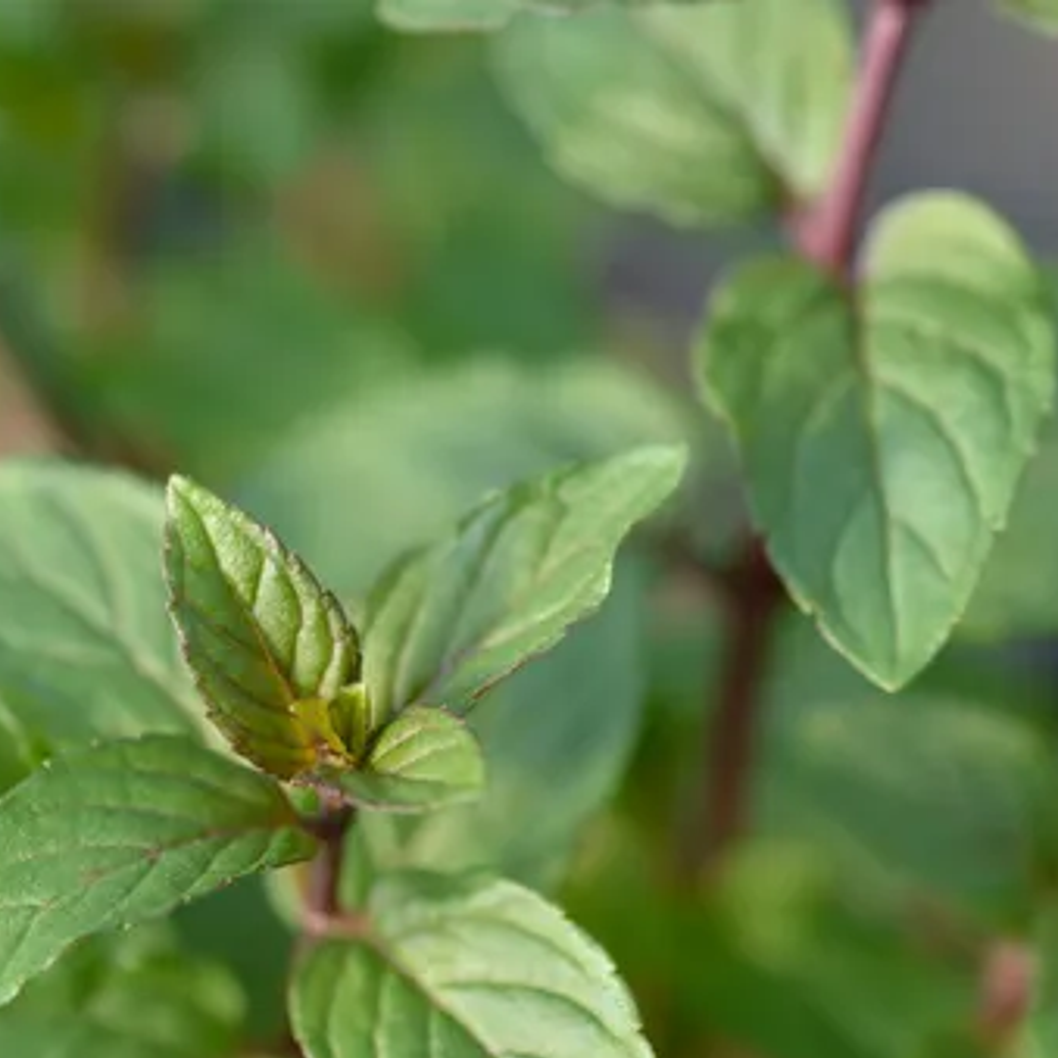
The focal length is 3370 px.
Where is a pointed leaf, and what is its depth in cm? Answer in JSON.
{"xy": [887, 419], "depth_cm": 25.7}
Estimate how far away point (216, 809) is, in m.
0.235
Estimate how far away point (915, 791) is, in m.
0.300
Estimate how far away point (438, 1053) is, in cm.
23.5
